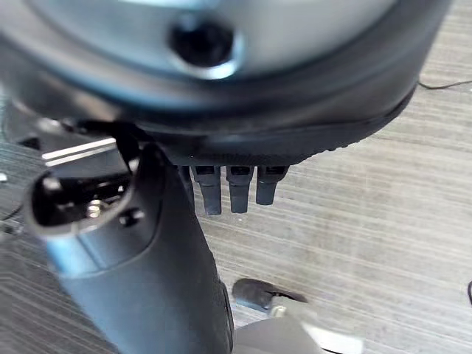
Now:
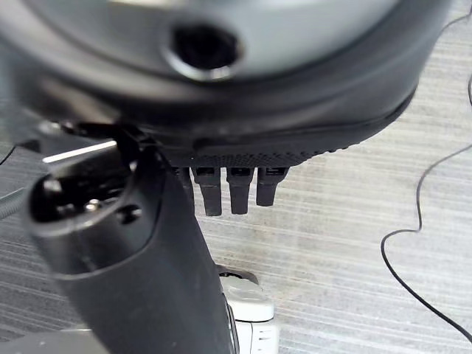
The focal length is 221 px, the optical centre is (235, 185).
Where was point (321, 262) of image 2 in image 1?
[381, 295]
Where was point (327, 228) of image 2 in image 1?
[388, 259]
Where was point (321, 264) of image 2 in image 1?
[381, 296]
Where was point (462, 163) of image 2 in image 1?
out of view
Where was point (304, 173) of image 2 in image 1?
[365, 197]
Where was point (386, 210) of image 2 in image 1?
[457, 245]
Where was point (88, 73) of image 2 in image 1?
moved
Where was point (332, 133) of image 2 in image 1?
on the gripper
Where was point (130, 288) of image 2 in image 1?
moved
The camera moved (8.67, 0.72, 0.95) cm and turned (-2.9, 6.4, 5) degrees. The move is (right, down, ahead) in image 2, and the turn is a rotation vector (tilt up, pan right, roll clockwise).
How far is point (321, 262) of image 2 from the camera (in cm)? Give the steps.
Same point in image 1: (381, 295)
Lens distortion: small
Corrected for the turn = (381, 295) rotated by (2.9, -6.4, -5) degrees = (353, 264)
Shift in x = 353 - 321 = 32 px
Pixels from centre = 353 - 235 = 118 px
Depth = (focal length * move right - pixels from centre * move ahead) / shift = (221 * 8.67 - 118 * 0.95) / 32 = (1916.07 - 112.1) / 32 = 1803.97 / 32 = 56.4 cm
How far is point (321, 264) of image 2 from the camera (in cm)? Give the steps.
Same point in image 1: (381, 296)
Lens distortion: small
Corrected for the turn = (381, 296) rotated by (2.9, -6.4, -5) degrees = (353, 265)
Shift in x = 353 - 321 = 32 px
Pixels from centre = 353 - 235 = 118 px
Depth = (focal length * move right - pixels from centre * move ahead) / shift = (221 * 8.67 - 118 * 0.95) / 32 = (1916.07 - 112.1) / 32 = 1803.97 / 32 = 56.4 cm
